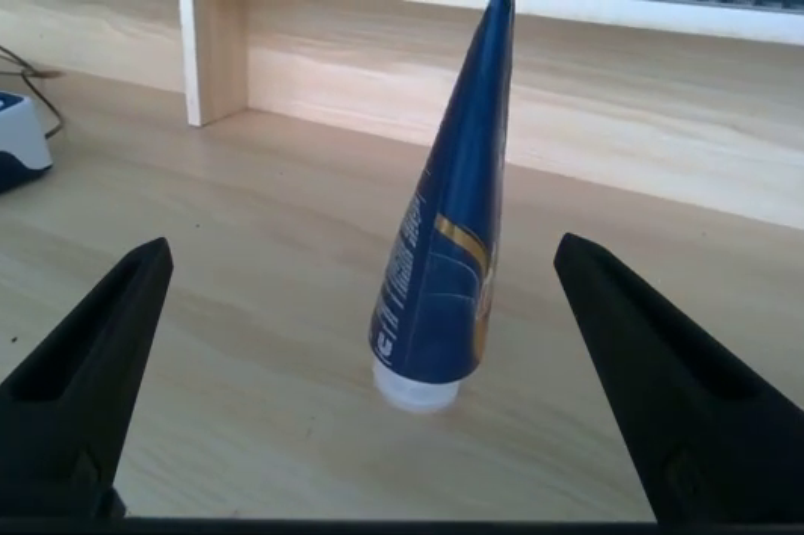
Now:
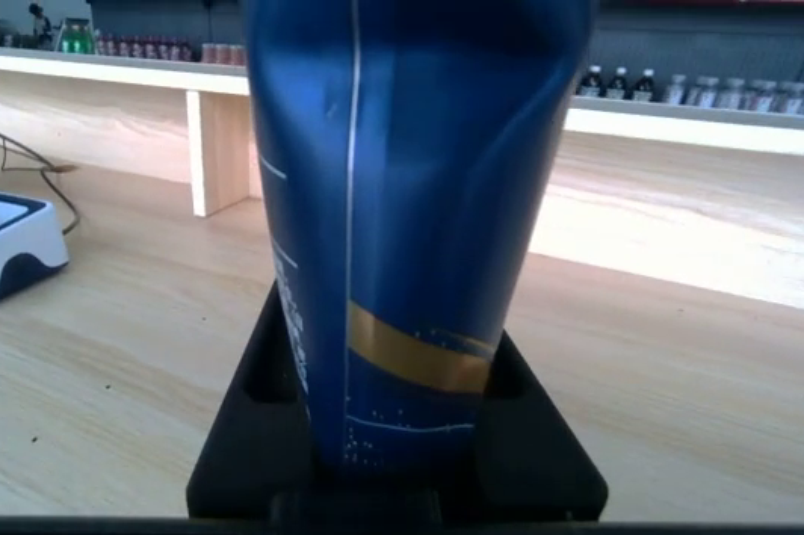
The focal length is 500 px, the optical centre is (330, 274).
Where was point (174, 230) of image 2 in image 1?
[166, 139]
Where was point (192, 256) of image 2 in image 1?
[186, 164]
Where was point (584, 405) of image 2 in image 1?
hidden
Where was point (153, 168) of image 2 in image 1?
[143, 75]
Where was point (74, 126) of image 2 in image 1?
[57, 26]
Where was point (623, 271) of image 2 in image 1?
[644, 193]
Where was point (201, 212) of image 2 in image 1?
[196, 121]
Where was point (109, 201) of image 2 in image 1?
[96, 108]
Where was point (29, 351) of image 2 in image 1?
[10, 253]
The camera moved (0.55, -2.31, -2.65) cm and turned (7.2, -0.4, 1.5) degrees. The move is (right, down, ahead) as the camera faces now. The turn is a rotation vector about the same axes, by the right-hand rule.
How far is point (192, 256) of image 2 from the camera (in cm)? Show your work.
Same point in image 1: (186, 164)
Lens distortion: small
Without the rotation = (186, 164) rotated by (-7.2, 0.4, -1.5) degrees = (190, 232)
Parallax in y = 232 − 256 = -24 px
Pixels from centre = 232 − 274 = -42 px
Depth = (focal length × move down − pixels from centre × move ahead) ÷ parallax = (500 × (-2.31) − (-42) × (-2.65)) ÷ (-24) = (-1155 − 111.3) ÷ (-24) = -1266.3 ÷ (-24) = 52.8 cm
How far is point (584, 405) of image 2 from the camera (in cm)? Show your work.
Same point in image 1: hidden, so can't triangulate
Depth ≈ 34.1 cm
